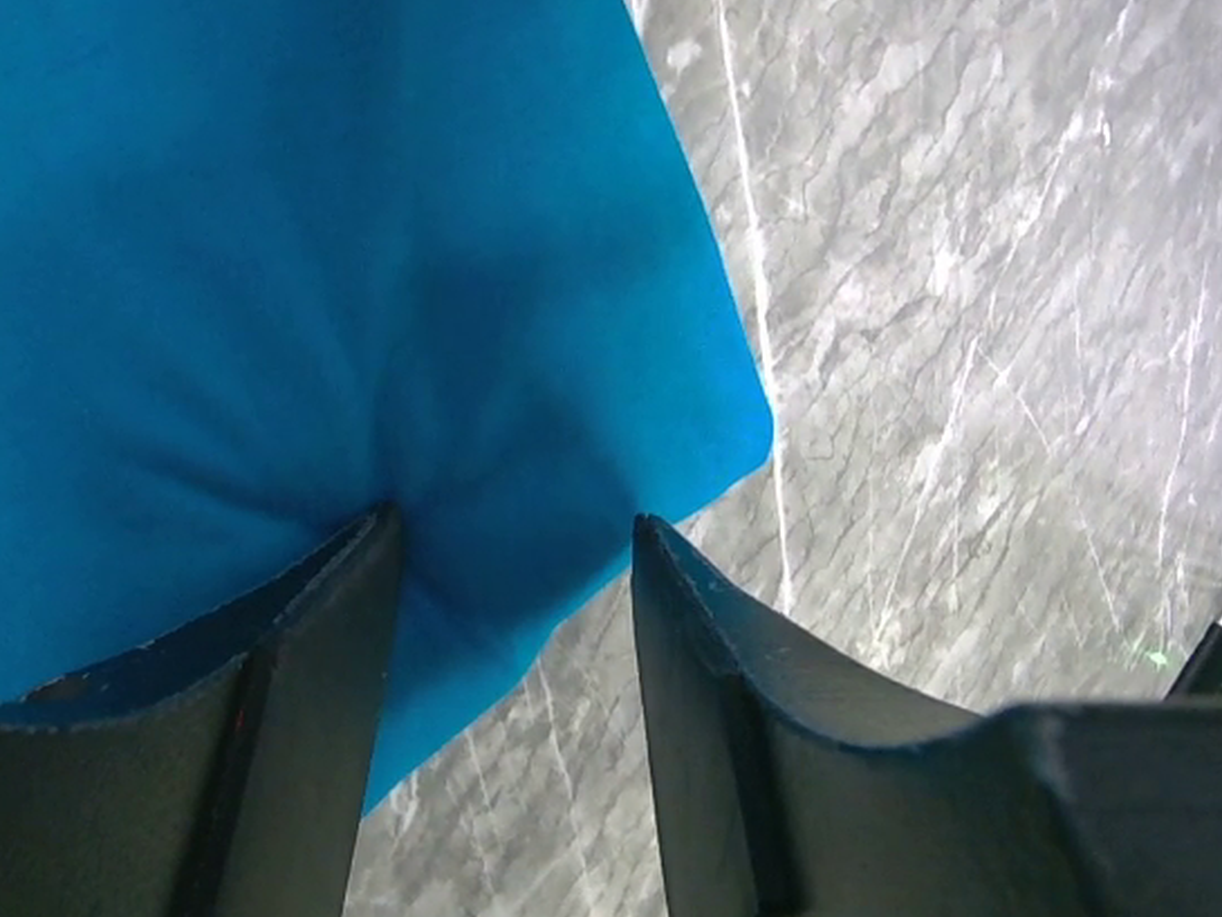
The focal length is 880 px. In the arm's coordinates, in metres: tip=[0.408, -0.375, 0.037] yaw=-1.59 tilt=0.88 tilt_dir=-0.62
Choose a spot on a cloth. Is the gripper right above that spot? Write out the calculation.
Cloth: at (238, 241)
Where the gripper would land: (481, 516)
Error right in the image ≈ -0.040 m
Error up in the image ≈ 0.047 m
Image right, in the arm's axes = (cos(yaw), sin(yaw)) = (cos(-1.59), sin(-1.59)) = (-0.019, -1.000)
Image up, in the arm's axes = (-sin(yaw), cos(yaw)) = (1.000, -0.019)
Move = error right · image right + error up · image up = -0.040 · (-0.019, -1.000) + 0.047 · (1.000, -0.019) = (0.048, 0.039) m
Goal = tip + move = (0.408, -0.375) + (0.048, 0.039) = (0.456, -0.336) m
Distance to move = √(0.048² + 0.039²) = 0.062 m
Lined up (within 0.02 m)? 0.062 ≥ 0.02, so no
